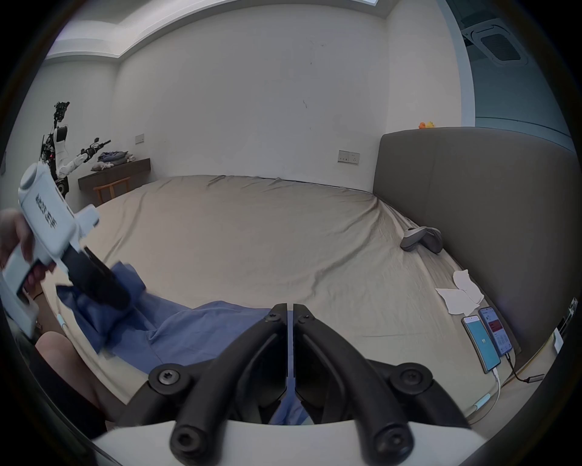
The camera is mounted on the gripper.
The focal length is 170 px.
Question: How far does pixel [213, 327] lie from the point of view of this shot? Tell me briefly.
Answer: Estimated at 21.4 cm.

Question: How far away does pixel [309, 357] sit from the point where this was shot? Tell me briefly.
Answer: It's 6.8 cm away.

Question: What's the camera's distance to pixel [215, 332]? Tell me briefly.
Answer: It's roughly 20.7 cm from the lens.

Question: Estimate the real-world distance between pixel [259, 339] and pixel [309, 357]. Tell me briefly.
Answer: Roughly 2.5 cm in a straight line.

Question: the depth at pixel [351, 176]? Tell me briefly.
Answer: Estimated at 131.8 cm.

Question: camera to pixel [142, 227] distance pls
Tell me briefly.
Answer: Its depth is about 49.6 cm.

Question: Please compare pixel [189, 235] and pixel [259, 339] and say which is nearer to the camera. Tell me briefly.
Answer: That would be pixel [259, 339].

